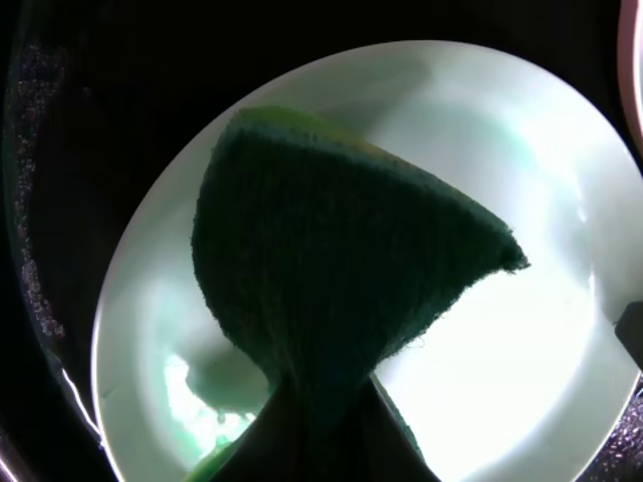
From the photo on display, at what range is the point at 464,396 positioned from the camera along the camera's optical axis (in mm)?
170

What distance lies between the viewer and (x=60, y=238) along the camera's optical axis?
0.124 meters

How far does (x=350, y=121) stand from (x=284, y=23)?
0.033 m

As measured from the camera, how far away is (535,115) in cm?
13.9

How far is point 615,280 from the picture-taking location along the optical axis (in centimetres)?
16.4

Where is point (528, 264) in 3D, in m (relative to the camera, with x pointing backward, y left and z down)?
(-0.160, -0.077, 0.009)

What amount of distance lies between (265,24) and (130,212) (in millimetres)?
66

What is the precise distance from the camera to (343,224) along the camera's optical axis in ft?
0.271

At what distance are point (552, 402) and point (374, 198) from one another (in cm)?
14.9

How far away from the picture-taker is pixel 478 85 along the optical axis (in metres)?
0.132

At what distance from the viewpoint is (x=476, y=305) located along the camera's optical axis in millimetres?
160

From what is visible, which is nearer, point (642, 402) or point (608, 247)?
point (608, 247)

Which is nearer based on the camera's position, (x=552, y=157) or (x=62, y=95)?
(x=62, y=95)

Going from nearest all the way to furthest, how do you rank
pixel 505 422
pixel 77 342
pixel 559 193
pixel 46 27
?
pixel 46 27 → pixel 77 342 → pixel 559 193 → pixel 505 422

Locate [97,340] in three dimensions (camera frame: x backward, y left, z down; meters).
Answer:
(-0.124, 0.064, 0.029)

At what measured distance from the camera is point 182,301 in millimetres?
132

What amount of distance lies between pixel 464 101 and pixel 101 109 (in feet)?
0.350
